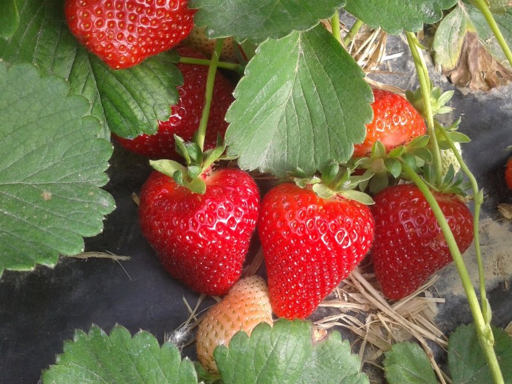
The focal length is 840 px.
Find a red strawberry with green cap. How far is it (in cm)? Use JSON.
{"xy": [310, 244], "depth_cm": 29.0}
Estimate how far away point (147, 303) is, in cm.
30.9
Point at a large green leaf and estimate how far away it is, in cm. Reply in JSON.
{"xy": [299, 105], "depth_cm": 28.0}
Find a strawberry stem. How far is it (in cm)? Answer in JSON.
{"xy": [476, 221], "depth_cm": 28.4}
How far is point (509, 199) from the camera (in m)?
0.34
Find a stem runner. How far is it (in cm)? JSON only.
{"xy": [208, 93], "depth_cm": 28.6}
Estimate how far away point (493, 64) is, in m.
0.35
